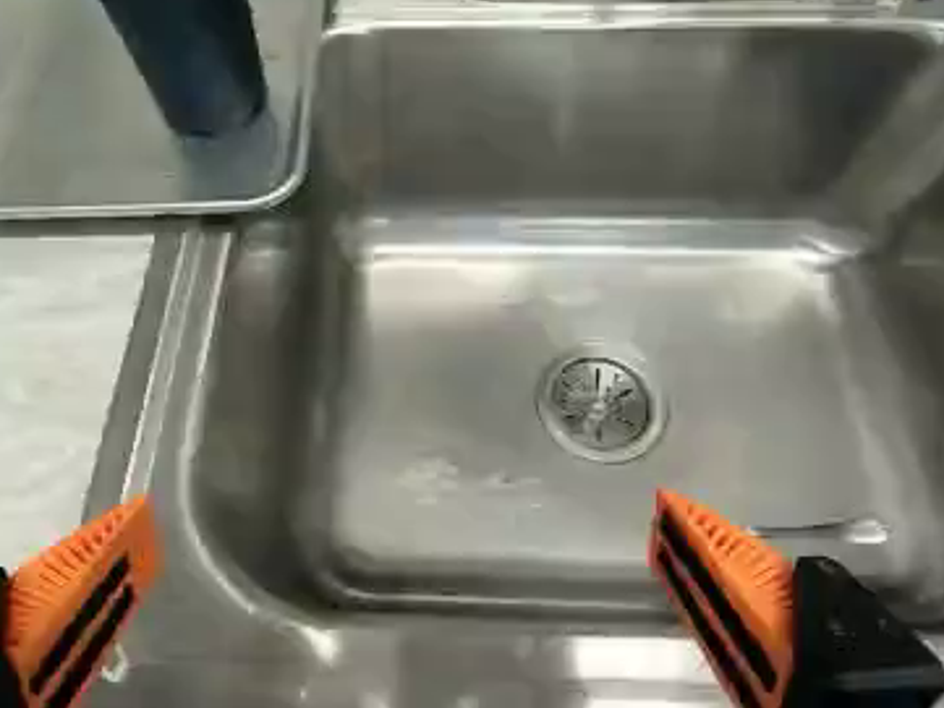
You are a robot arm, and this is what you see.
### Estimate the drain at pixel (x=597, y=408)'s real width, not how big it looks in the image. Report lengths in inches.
4 in.

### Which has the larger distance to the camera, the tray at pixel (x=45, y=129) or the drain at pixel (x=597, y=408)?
The drain.

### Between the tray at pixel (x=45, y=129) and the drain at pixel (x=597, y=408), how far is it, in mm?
453 mm.

